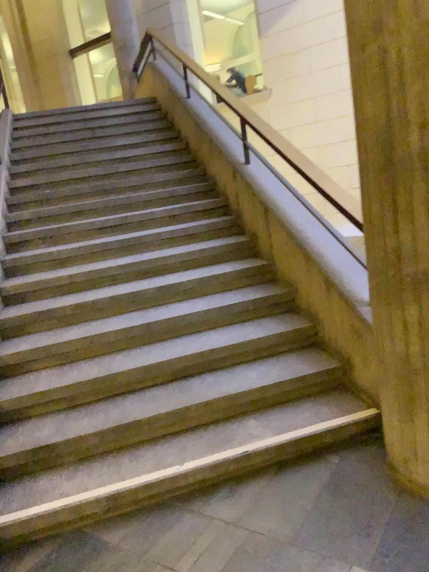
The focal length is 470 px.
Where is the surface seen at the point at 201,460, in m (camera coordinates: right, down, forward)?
(-0.06, 0.86, 2.26)

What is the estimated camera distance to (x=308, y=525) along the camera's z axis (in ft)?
6.36

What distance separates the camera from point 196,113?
480cm

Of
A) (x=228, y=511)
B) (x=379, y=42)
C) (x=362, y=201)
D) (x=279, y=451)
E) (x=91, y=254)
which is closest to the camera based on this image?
(x=379, y=42)

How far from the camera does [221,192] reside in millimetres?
4375

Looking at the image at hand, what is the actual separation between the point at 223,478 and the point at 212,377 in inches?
25.3

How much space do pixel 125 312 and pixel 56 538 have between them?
4.85 feet

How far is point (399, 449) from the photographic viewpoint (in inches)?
80.6

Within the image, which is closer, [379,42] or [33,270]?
[379,42]

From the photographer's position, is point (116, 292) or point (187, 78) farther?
point (187, 78)

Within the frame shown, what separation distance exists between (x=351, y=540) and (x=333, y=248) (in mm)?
1659

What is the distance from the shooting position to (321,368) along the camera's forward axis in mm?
2758

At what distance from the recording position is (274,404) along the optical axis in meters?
2.66

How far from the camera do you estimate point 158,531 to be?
2.05m

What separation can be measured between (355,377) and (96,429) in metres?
1.41

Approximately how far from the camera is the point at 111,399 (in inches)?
107

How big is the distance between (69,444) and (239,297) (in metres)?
1.50

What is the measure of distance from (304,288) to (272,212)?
667mm

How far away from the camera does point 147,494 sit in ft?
7.26

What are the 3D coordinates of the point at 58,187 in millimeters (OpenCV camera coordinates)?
(-1544, -914, 4707)

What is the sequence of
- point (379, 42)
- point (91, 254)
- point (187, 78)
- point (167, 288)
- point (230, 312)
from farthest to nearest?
point (187, 78), point (91, 254), point (167, 288), point (230, 312), point (379, 42)

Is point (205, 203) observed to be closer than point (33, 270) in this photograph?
No

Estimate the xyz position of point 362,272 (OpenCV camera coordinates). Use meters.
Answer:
(0.82, -0.04, 2.61)
